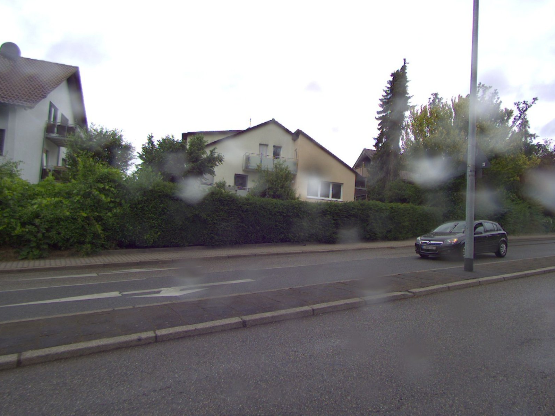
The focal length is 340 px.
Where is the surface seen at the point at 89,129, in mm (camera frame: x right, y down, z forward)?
(-8863, -3575, 15630)

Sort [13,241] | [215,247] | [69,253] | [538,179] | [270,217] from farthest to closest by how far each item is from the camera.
[538,179] > [270,217] > [215,247] > [69,253] > [13,241]

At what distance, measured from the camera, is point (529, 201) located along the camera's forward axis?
33860 mm

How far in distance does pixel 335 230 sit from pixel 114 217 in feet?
37.1

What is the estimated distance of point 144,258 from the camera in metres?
11.5

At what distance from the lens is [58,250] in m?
11.6

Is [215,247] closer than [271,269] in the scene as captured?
Yes

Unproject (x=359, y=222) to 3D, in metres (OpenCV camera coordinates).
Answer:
(4.71, 0.78, 19.95)

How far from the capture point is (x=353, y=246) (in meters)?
17.0

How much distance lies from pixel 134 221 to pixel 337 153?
2036 centimetres

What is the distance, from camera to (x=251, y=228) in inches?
626

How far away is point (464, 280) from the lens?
25.2ft

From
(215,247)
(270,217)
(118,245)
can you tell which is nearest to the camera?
(118,245)

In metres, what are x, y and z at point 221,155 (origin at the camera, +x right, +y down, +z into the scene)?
(-4.28, -3.79, 25.66)

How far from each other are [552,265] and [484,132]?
2024 centimetres

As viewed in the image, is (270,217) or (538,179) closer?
(270,217)

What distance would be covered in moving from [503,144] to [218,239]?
954 inches

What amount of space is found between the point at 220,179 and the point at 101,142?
37.5 feet

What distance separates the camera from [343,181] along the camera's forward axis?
29936 millimetres

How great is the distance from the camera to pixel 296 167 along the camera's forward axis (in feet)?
94.5

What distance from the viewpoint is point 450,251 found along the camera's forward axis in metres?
12.7

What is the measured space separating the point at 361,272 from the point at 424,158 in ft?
76.7

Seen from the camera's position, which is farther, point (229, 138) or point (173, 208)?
point (229, 138)
